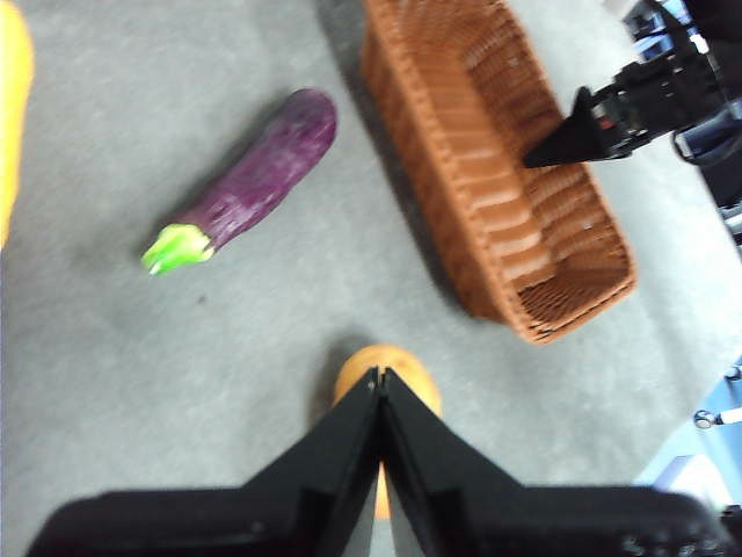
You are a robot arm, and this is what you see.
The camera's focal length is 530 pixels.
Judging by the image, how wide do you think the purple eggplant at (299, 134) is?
around 3 cm

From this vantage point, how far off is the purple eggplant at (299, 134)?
around 32 cm

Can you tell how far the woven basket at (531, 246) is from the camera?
around 47 cm

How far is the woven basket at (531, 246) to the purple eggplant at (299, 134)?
around 24 cm

